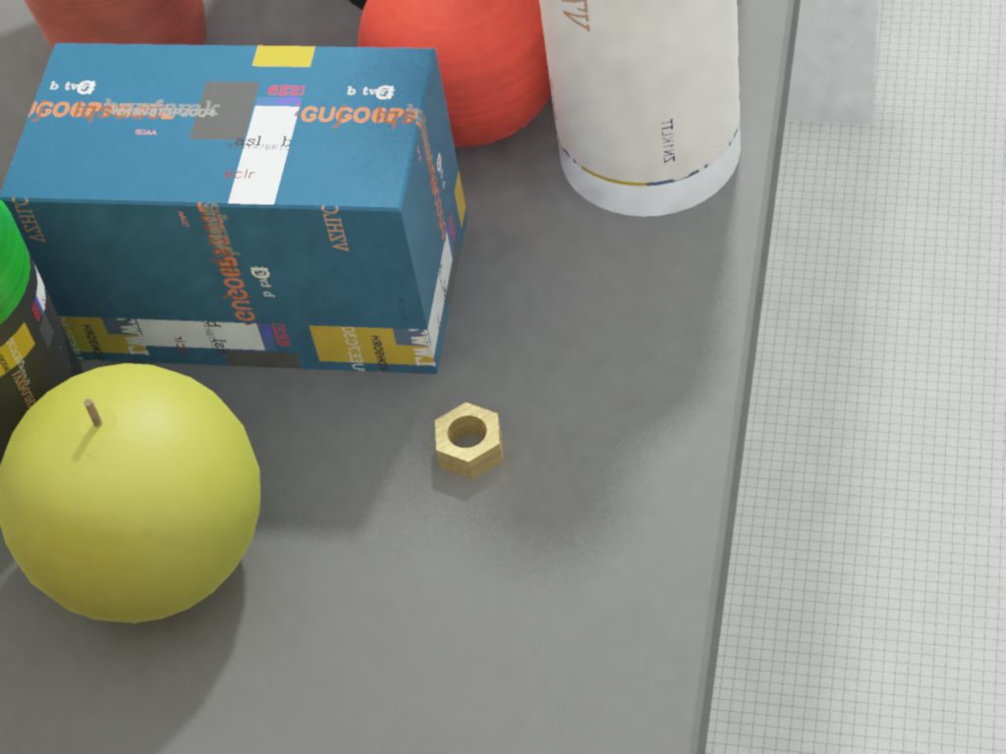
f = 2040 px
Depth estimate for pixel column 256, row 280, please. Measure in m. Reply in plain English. It's about 0.619 metres away.
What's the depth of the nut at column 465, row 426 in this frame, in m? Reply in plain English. 0.628 metres, roughly.
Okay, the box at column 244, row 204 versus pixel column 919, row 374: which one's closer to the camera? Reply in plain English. The box at column 244, row 204 sits closer.
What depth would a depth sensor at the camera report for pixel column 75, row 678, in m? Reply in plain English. The camera is 0.595 metres from pixel column 75, row 678.
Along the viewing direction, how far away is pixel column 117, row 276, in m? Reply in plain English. I'd say 0.627 metres.
